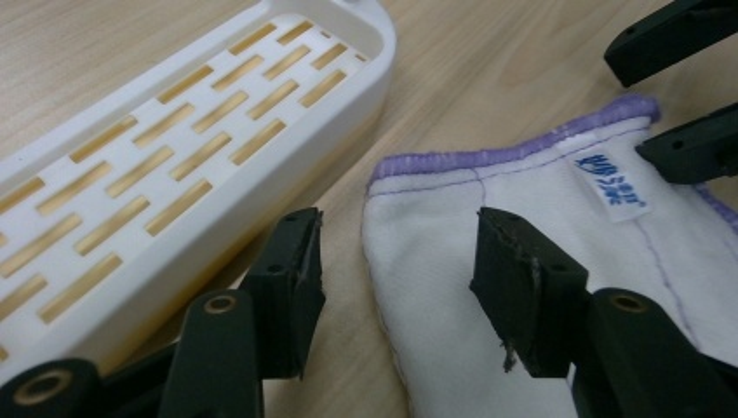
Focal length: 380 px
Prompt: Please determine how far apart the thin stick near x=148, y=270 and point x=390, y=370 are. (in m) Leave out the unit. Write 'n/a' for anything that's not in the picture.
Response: n/a

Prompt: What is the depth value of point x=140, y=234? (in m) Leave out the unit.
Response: 0.11

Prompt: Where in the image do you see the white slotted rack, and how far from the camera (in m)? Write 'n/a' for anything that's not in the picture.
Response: x=174, y=164, 0.12 m

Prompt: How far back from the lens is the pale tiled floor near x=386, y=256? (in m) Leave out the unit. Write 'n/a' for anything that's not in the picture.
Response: n/a

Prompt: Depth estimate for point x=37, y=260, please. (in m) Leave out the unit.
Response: 0.10

